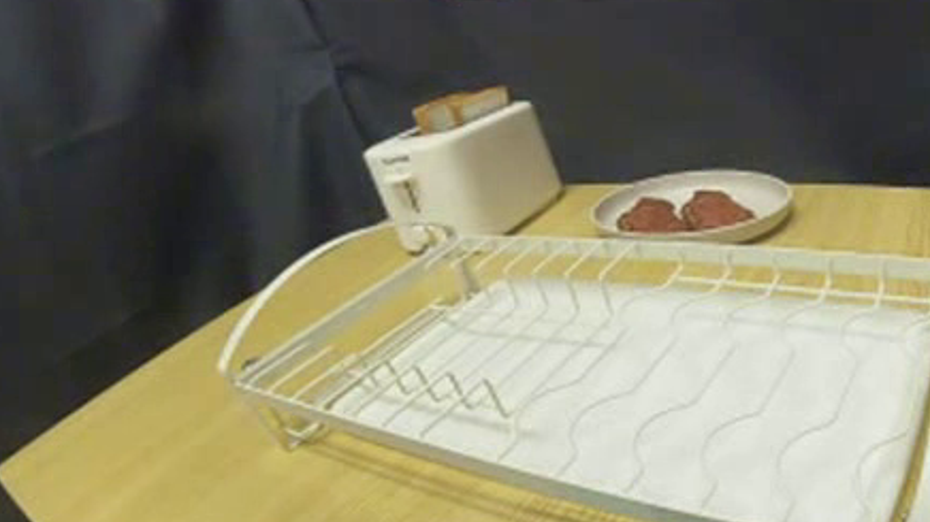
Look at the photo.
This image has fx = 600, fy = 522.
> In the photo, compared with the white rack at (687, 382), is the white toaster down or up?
up
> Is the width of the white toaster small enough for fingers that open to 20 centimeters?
Yes.
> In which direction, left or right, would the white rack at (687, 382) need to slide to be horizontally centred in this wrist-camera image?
left
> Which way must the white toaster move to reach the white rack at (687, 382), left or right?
right
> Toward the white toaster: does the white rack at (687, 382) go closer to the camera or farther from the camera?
farther
